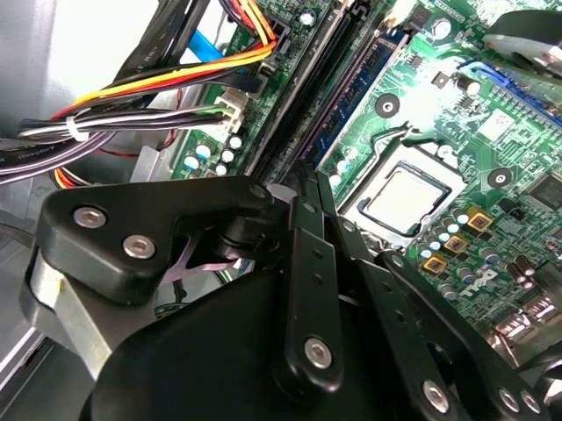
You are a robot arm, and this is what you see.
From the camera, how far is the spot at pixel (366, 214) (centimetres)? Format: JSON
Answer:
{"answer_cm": 19.7}
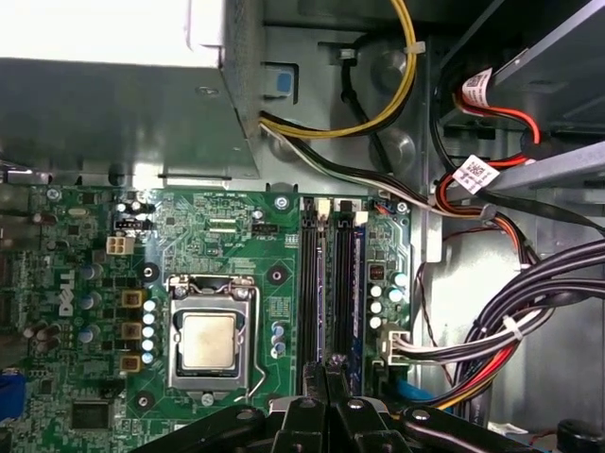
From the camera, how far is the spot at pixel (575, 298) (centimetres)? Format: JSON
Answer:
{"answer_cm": 16.2}
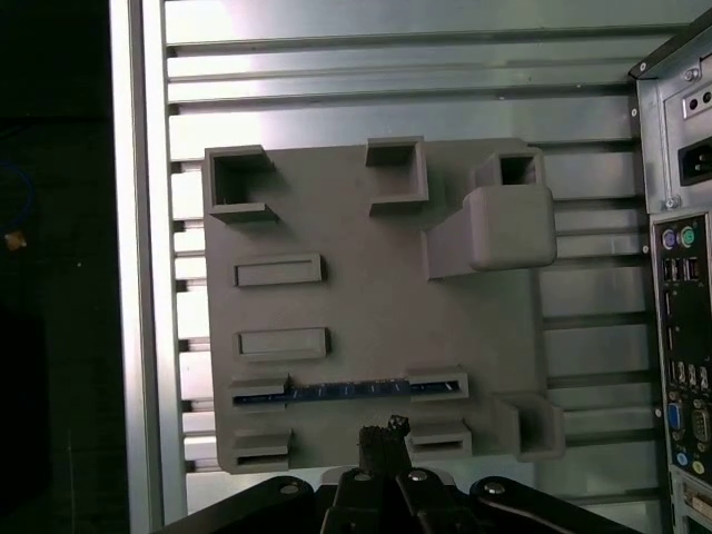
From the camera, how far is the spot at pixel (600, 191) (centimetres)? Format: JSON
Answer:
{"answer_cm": 29.9}
